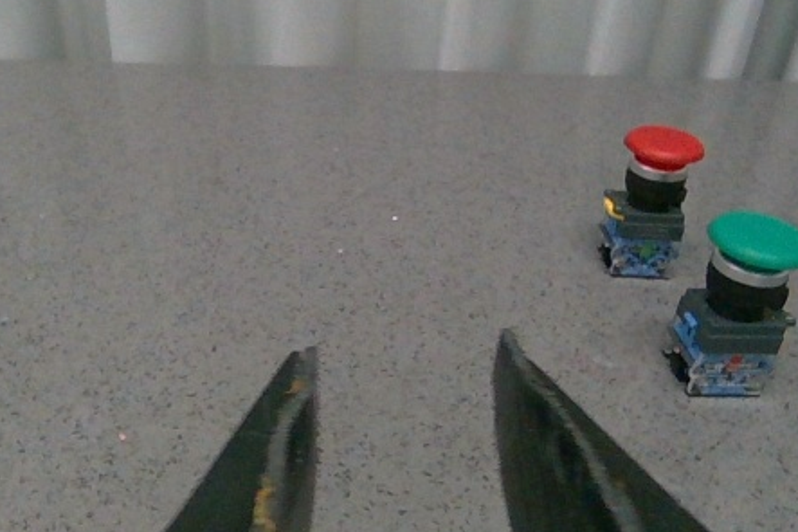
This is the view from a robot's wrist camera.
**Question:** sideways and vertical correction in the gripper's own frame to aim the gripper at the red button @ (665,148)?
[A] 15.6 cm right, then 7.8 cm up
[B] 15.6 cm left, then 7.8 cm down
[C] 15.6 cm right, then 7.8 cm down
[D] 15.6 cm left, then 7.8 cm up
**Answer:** [C]

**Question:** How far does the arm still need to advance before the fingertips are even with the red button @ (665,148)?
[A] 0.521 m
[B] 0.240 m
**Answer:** [B]

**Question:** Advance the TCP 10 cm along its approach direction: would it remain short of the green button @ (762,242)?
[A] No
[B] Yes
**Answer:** [B]

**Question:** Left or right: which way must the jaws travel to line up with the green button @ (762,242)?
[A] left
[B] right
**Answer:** [B]

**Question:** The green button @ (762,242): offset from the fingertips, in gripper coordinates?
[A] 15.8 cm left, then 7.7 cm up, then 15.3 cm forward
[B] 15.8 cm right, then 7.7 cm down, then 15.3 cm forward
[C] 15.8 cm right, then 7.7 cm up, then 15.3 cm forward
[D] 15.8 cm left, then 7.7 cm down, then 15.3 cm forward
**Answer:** [B]

